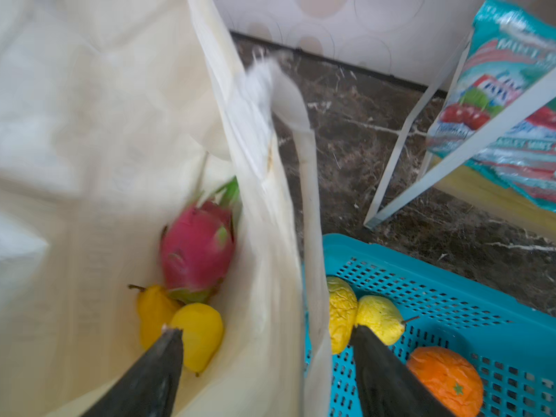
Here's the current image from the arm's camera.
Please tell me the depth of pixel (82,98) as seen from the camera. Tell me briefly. Roughly 178 millimeters from the viewpoint.
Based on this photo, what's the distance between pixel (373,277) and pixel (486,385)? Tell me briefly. About 163 millimeters, straight-line.
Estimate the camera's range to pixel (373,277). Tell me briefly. Depth: 284 millimeters.
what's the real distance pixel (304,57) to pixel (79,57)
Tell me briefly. 402 millimeters
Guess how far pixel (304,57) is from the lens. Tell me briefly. Estimated at 461 millimeters.
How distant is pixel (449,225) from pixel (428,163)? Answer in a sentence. My estimate is 207 millimeters.
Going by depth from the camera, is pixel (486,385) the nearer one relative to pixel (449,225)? yes
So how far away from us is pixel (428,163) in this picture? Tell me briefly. Looks like 212 millimeters.
